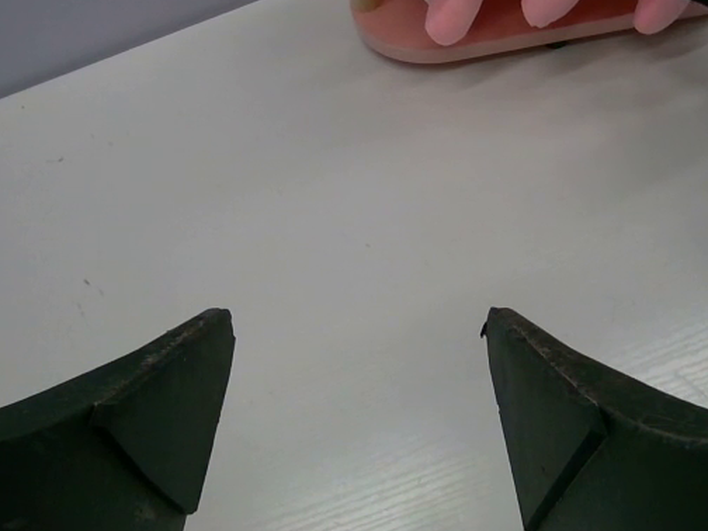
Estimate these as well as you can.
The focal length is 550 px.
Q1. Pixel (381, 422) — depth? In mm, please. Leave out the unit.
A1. 361

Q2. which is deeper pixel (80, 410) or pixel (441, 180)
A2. pixel (441, 180)

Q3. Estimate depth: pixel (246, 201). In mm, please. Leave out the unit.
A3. 476

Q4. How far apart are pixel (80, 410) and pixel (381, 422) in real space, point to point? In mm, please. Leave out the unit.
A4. 298

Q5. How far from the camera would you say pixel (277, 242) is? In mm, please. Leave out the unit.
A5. 448

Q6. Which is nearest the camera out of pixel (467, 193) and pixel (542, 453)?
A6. pixel (542, 453)

